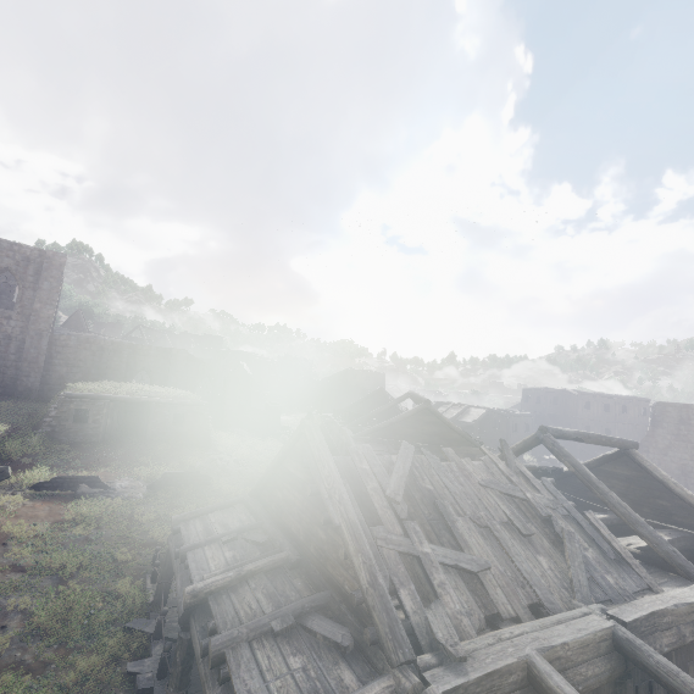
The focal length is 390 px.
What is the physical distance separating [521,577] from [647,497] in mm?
10505

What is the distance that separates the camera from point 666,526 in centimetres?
1486

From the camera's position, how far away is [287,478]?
35.9ft

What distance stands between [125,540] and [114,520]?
1582 mm

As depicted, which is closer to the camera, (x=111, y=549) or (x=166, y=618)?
(x=166, y=618)

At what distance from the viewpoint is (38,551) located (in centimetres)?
1343

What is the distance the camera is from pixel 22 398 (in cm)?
2584

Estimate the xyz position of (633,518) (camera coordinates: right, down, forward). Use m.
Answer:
(8.20, 4.95, 11.76)

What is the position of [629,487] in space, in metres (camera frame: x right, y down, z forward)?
(11.18, 5.58, 16.20)

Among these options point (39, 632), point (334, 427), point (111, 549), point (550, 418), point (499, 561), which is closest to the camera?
point (499, 561)

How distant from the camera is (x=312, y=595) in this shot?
7.92 meters

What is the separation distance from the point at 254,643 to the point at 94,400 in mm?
20766

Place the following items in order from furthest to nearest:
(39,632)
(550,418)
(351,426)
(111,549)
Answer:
(550,418)
(351,426)
(111,549)
(39,632)

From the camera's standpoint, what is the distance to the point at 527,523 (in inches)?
400

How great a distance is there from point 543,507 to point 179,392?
2340cm

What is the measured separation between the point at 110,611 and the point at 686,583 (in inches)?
619

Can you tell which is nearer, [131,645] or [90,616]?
[131,645]

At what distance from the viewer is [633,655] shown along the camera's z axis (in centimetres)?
738

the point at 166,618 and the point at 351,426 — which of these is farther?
the point at 351,426

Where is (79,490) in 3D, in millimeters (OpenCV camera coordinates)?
(-12078, 6510, 17207)

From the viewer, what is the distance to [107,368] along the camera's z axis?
29.8 metres

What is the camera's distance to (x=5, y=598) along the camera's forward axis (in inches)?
434

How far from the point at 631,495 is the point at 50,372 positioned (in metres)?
35.3
